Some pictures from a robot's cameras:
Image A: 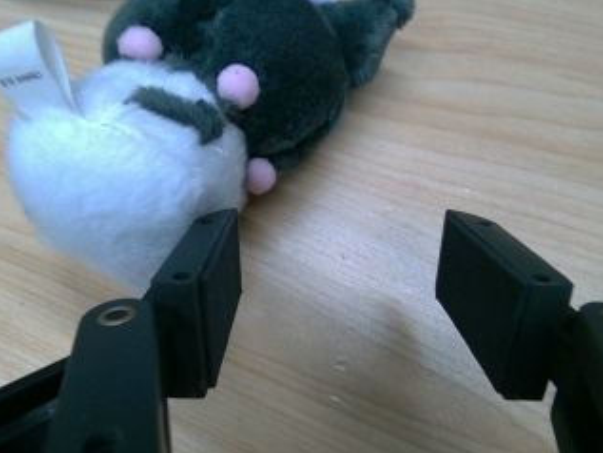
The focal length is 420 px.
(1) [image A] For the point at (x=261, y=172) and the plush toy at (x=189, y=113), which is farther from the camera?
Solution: The point at (x=261, y=172)
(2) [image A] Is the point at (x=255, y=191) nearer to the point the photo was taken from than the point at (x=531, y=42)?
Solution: Yes
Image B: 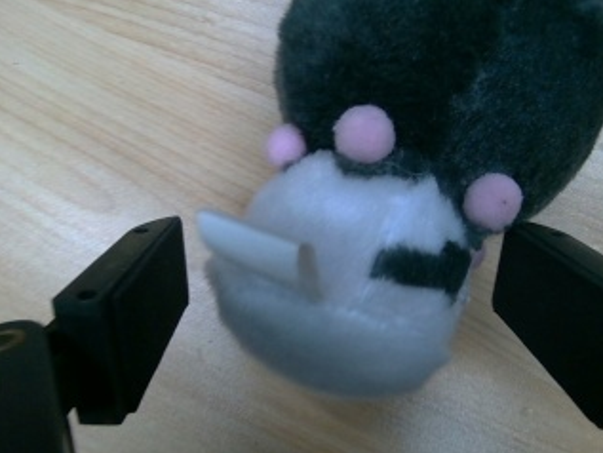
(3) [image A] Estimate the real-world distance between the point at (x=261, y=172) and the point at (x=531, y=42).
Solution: 137 millimeters
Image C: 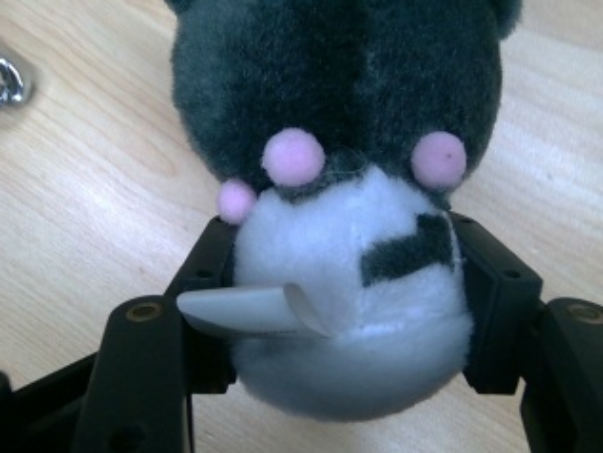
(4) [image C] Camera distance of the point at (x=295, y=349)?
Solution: 72 millimeters
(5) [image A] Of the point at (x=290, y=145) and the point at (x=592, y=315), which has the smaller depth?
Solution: The point at (x=592, y=315)
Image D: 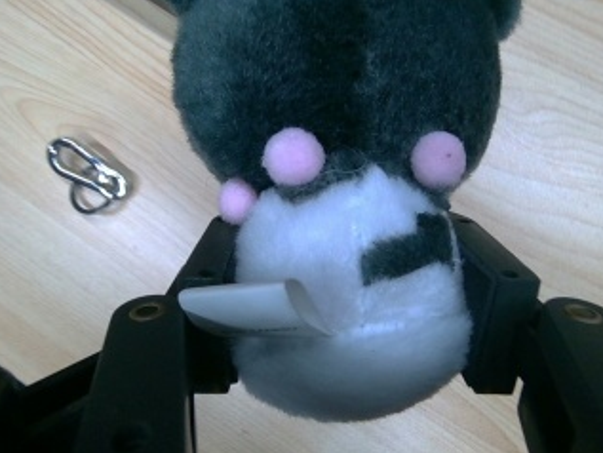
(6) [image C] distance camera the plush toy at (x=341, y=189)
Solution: 73 millimeters
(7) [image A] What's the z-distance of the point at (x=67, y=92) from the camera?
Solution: 87 millimeters
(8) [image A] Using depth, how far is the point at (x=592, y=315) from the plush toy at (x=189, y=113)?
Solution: 87 millimeters
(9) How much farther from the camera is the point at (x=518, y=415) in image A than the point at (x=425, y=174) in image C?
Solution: 34 millimeters
